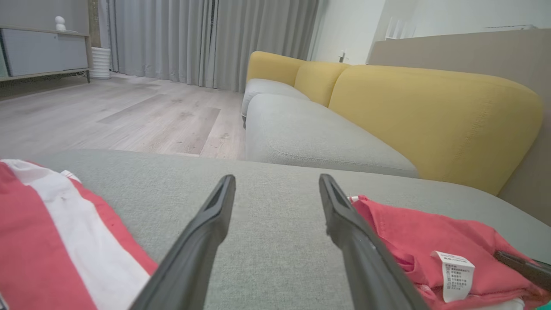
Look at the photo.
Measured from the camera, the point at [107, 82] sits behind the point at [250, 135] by 4.7 feet.
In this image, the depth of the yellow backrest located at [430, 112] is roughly 2.5 feet.
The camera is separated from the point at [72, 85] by 6.6 feet.
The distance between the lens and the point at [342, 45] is 7.3 feet.
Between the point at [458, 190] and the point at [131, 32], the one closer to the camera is the point at [458, 190].
